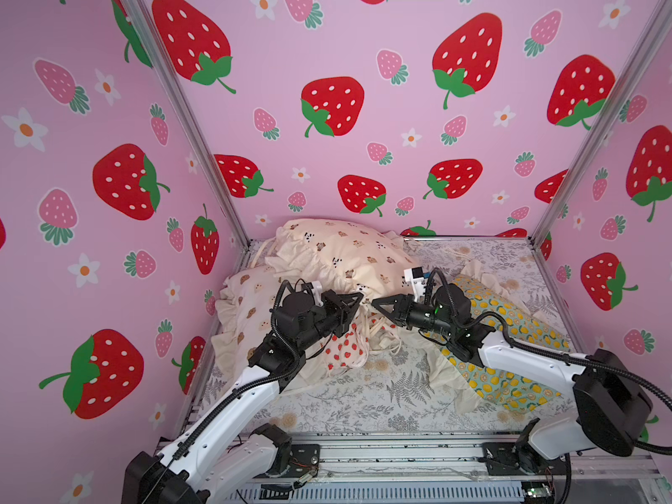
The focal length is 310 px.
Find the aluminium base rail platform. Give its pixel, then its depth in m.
(463, 471), 0.746 m
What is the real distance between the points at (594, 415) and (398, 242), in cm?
86.9
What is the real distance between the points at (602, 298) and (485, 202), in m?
0.497
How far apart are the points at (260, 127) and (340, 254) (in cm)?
46.8
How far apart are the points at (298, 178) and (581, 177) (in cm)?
95.6
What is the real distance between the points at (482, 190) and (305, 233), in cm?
65.2
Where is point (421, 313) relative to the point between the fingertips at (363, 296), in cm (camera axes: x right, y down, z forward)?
13.1, 3.2, -5.5
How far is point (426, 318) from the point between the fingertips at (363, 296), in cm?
16.0
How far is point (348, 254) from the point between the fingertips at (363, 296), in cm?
16.9
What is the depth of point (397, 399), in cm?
85.4
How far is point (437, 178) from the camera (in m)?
1.079
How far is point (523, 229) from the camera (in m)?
1.253
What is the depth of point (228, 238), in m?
1.170
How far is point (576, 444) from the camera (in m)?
0.541
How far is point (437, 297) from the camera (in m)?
0.623
